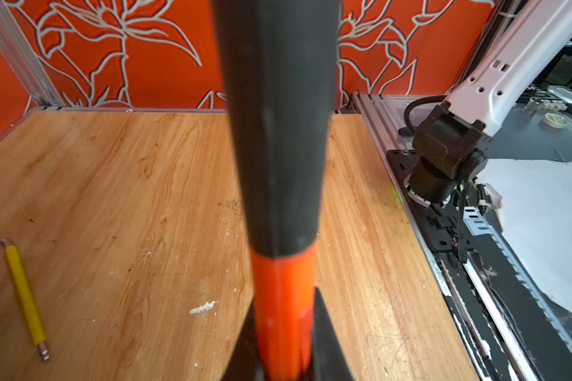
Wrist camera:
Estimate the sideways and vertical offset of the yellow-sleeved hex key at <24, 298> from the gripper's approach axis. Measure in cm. 29.7 cm left, then 17.2 cm down
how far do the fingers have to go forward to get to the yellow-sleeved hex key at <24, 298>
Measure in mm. 124 mm
